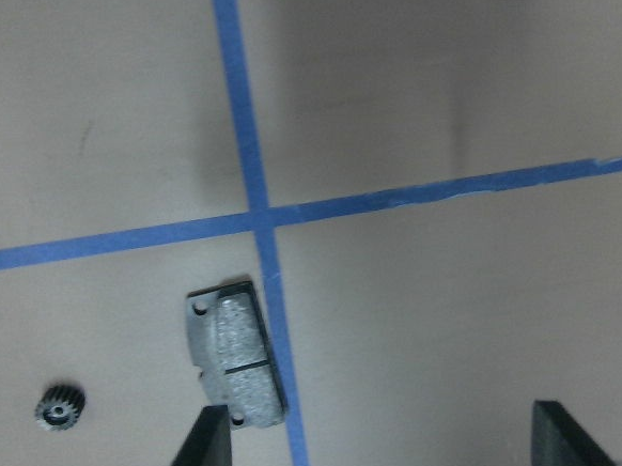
Query: how far is the gear off the gripper centerline, left or right?
Options: left 161 mm | right 161 mm
Result: left 161 mm
Query: What's the range from the camera to the gear?
Options: 125 mm | 262 mm | 59 mm | 28 mm
Result: 262 mm
